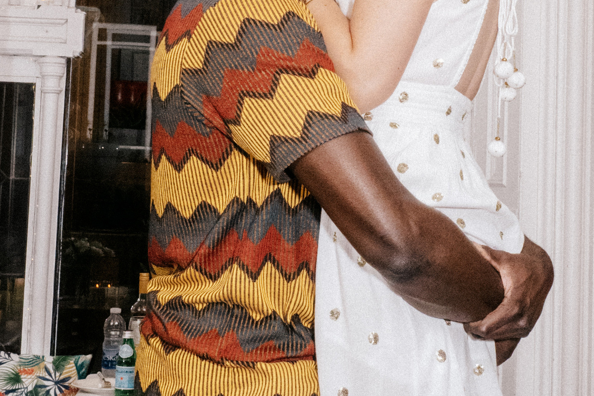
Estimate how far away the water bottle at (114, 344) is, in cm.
335.1
